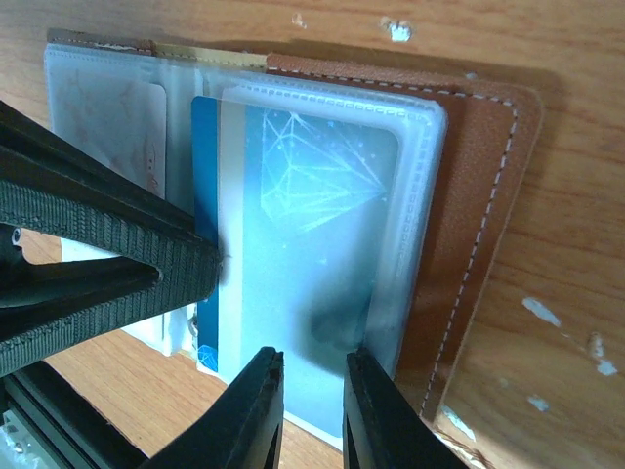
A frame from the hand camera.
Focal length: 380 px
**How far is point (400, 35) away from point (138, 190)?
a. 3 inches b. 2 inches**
a

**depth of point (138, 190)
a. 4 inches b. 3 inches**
a

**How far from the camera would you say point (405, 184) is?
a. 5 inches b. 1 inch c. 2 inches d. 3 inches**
d

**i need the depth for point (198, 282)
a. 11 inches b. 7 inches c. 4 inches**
c

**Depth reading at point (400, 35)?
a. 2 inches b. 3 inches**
b

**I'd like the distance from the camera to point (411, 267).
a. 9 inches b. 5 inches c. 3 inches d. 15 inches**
c

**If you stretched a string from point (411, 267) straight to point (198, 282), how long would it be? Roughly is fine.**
2 inches

